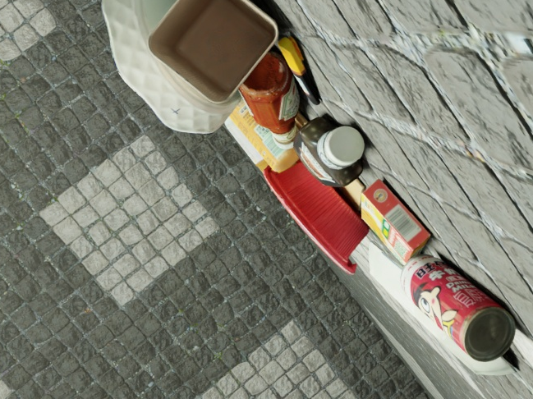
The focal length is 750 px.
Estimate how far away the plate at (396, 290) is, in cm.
91.2
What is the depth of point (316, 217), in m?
1.03
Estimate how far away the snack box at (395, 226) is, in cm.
82.0
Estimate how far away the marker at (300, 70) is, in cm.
72.5
